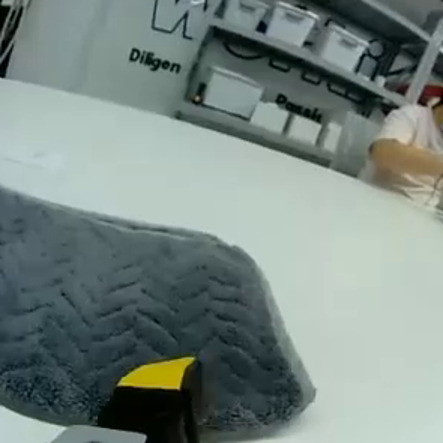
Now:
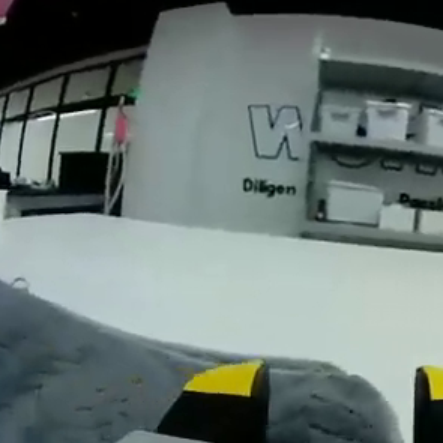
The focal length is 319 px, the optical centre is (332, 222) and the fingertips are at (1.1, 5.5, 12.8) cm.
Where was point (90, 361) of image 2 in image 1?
[30, 230]
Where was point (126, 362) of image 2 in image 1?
[60, 230]
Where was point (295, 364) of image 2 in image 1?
[188, 233]
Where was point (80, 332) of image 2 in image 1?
[12, 205]
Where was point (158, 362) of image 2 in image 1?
[86, 228]
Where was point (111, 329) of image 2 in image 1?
[37, 200]
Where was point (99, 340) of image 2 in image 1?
[32, 211]
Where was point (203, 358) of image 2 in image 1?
[119, 224]
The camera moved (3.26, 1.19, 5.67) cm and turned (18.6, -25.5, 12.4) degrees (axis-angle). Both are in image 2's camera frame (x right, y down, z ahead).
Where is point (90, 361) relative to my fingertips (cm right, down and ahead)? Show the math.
In image 1: (30, 230)
Lens distortion: too large to triangulate
Depth by eye ≈ 13.7 cm
Right of the camera ≈ -14.6 cm
Down from the camera ≈ 8.4 cm
Offset = (right, down, depth) - fingertips = (-14.6, 8.4, 13.7) - (1.1, 5.5, 12.8) = (-15.7, 2.9, 0.9) cm
Is that point where the fingertips would close? no
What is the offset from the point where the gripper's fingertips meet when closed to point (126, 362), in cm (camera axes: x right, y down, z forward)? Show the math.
In image 1: (60, 230)
Lens distortion: too large to triangulate
Depth by eye ≈ 14.8 cm
Right of the camera ≈ -12.4 cm
Down from the camera ≈ 8.4 cm
Offset = (right, down, depth) - fingertips = (-12.4, 8.4, 14.8) - (1.1, 5.5, 12.8) = (-13.5, 2.9, 2.0) cm
Is that point where the fingertips would close? no
